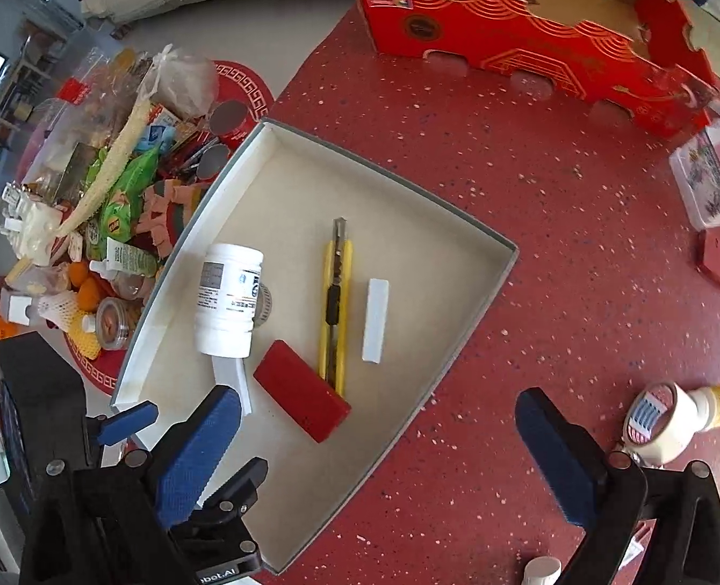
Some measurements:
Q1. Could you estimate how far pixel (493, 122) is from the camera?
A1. Approximately 21.9 cm

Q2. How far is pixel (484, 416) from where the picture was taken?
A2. Approximately 19.7 cm

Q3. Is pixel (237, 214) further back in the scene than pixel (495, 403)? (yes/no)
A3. Yes

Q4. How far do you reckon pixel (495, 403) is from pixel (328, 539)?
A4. Approximately 16.9 cm

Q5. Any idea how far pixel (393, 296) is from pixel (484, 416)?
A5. Approximately 10.1 cm

